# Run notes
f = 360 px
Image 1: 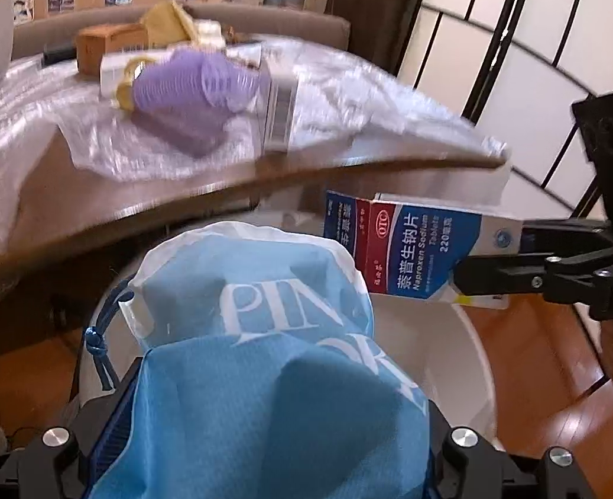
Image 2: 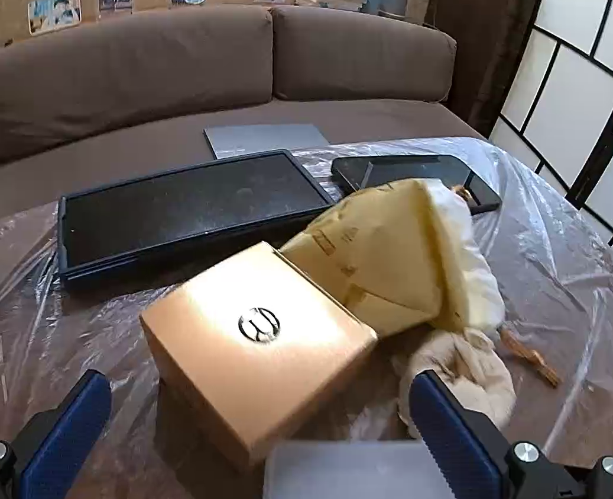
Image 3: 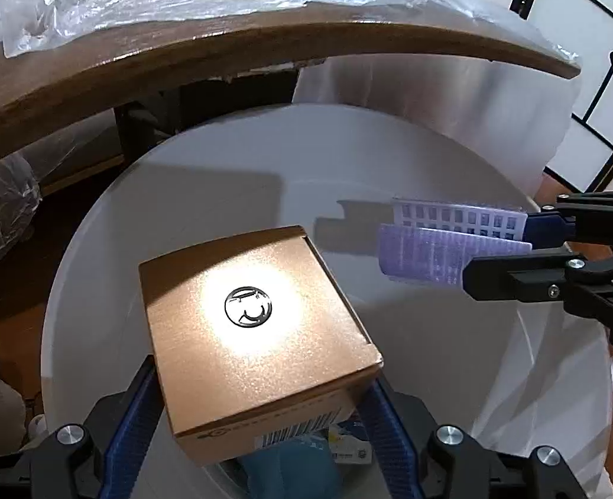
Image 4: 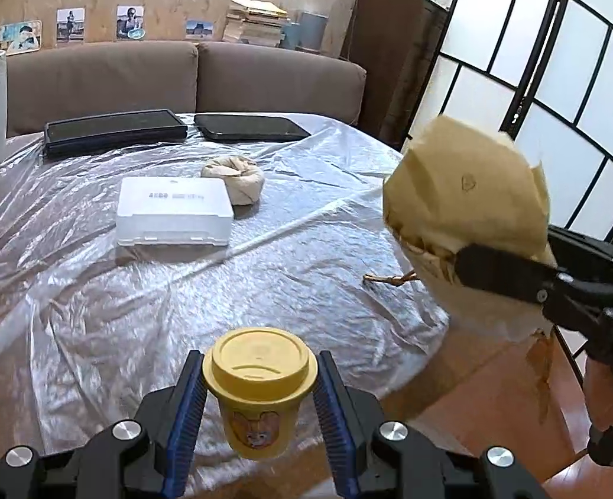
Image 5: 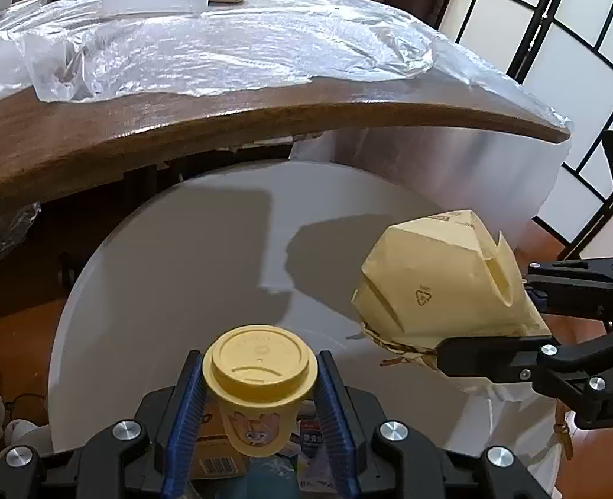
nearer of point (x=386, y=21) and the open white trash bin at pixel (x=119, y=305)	the open white trash bin at pixel (x=119, y=305)
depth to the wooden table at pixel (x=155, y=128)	10.1 centimeters
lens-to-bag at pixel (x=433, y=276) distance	14.6 centimeters
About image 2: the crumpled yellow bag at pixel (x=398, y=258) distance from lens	14.6 centimeters
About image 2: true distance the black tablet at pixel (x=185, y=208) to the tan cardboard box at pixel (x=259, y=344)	10.9 centimeters
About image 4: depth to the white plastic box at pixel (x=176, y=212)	21.7 centimeters
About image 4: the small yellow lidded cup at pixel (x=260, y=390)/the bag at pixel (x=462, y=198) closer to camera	the small yellow lidded cup
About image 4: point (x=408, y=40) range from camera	160.8 centimeters
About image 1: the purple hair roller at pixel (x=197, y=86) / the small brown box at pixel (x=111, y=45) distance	15.9 centimeters
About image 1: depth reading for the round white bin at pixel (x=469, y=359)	25.2 centimeters
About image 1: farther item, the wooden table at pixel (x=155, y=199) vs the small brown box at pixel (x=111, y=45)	the small brown box
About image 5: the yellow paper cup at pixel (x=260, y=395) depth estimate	10.1 centimeters
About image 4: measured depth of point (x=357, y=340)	20.6 centimeters
